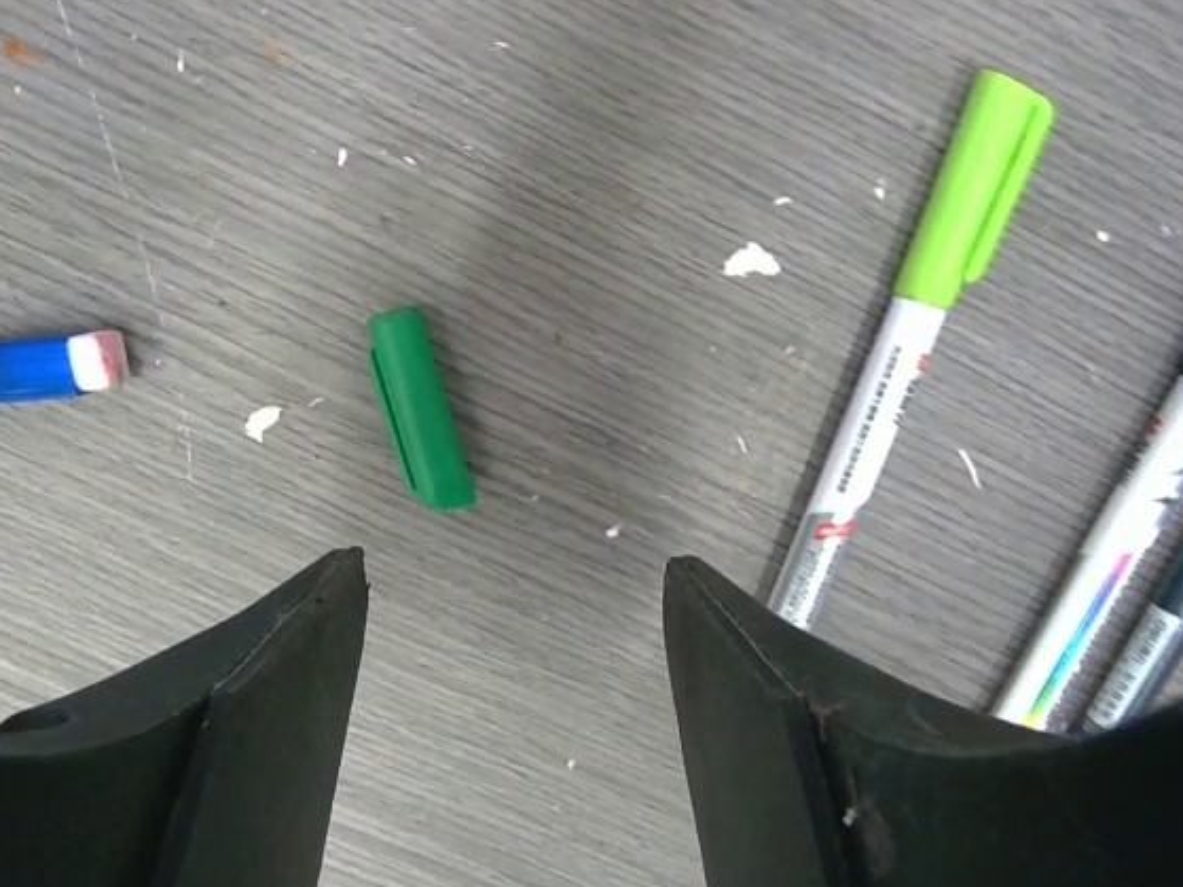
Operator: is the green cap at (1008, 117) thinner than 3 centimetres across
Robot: Yes.
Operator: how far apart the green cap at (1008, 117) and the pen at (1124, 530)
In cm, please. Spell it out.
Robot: Nine centimetres.
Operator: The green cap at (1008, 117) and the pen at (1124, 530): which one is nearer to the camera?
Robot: The green cap.
